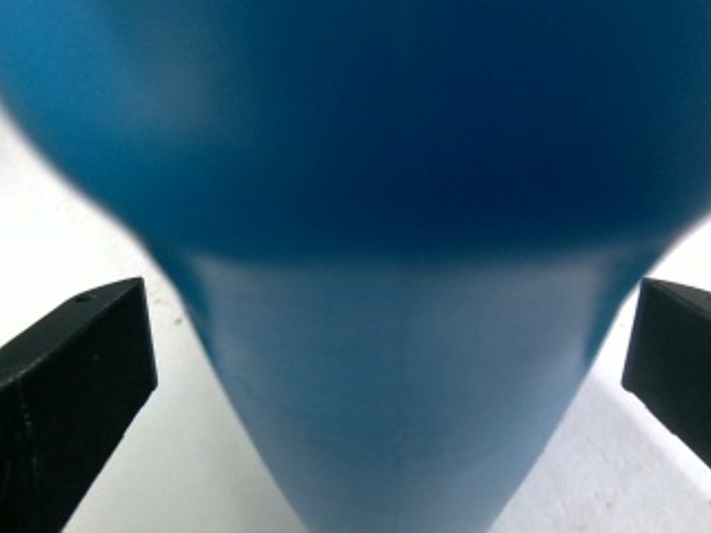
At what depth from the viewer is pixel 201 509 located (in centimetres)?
15.1

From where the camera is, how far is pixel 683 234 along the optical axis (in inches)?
7.60

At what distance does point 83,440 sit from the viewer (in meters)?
0.072

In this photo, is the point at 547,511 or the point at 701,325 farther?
the point at 547,511

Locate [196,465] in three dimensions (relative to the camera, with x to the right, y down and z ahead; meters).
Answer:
(-0.053, 0.067, 0.160)

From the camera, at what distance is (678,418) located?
0.280 ft

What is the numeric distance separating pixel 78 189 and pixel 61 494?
0.215m

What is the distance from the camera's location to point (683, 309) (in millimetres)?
83

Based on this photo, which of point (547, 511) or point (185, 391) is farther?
point (185, 391)

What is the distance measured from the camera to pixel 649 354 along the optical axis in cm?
9.1

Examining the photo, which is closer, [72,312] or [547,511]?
[72,312]

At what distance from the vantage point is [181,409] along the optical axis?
0.171 m

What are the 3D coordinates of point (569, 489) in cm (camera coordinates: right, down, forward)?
(6.6, 6.9, 15.0)

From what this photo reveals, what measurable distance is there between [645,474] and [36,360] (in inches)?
6.62

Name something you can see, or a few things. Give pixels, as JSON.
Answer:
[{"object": "blue bottle", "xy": [385, 223]}]

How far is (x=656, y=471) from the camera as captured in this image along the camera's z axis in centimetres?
15.2

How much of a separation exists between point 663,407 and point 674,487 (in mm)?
85

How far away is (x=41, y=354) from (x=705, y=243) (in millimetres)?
234
